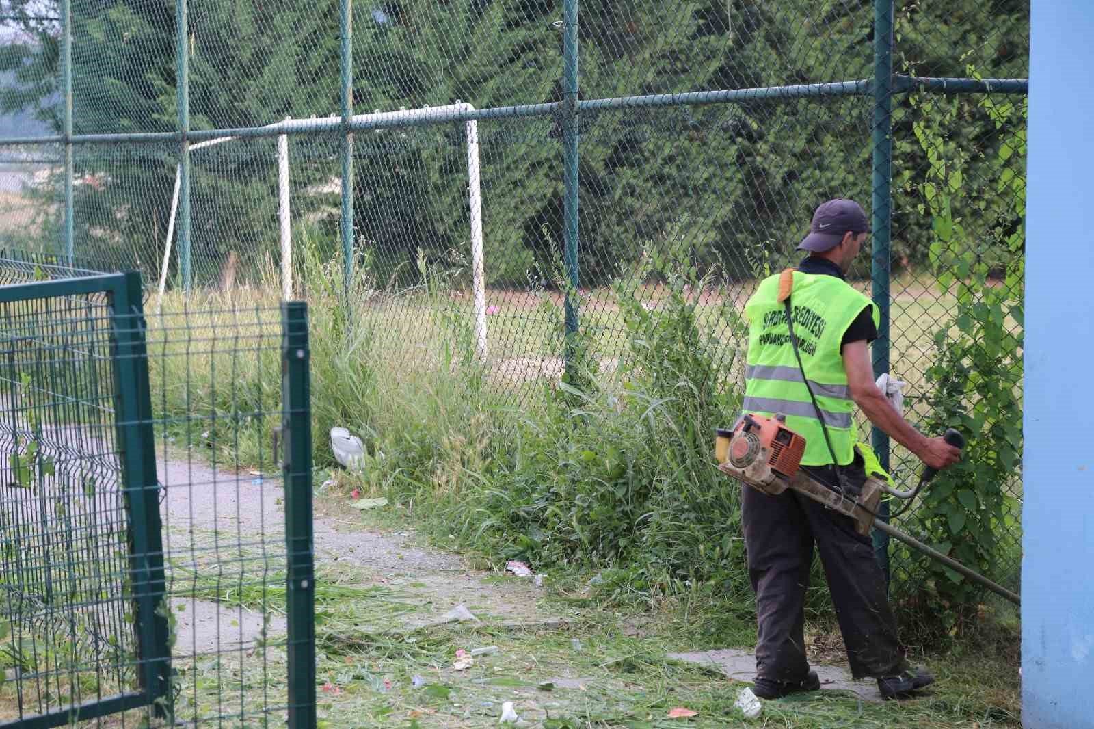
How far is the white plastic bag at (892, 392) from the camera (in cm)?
874.2
